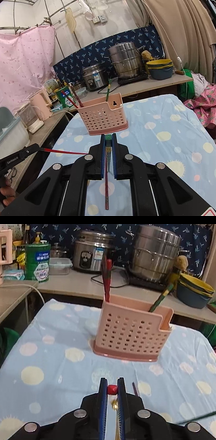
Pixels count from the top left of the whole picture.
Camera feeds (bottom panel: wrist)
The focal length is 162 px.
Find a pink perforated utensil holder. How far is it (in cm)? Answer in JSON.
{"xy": [132, 332], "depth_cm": 38.0}
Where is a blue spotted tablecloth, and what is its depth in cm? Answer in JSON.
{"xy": [49, 369], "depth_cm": 34.1}
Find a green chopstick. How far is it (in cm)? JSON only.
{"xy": [160, 298], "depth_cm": 39.0}
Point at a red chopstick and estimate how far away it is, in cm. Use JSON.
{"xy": [112, 389], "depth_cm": 12.3}
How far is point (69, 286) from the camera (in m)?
0.707
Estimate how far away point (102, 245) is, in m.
0.813
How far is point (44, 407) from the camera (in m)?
0.270
